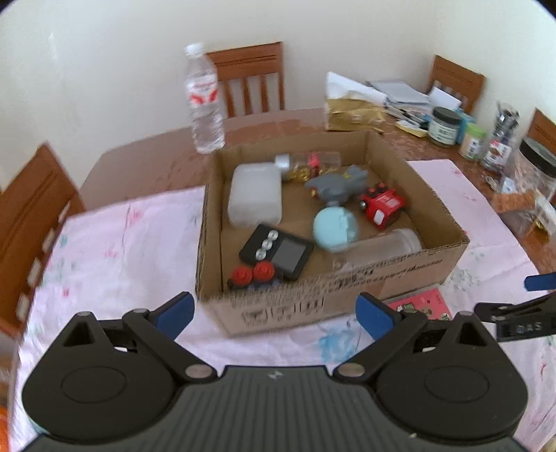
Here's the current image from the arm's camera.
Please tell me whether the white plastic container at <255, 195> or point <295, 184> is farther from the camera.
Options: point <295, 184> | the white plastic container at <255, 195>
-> point <295, 184>
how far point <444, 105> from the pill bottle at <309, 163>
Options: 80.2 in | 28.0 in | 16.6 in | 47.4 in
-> 47.4 in
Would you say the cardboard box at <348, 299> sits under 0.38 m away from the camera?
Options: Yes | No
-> Yes
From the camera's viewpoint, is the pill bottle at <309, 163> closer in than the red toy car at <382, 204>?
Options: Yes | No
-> No
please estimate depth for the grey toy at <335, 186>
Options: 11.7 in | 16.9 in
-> 11.7 in
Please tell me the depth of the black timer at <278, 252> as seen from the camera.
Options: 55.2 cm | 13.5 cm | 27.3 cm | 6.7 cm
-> 27.3 cm
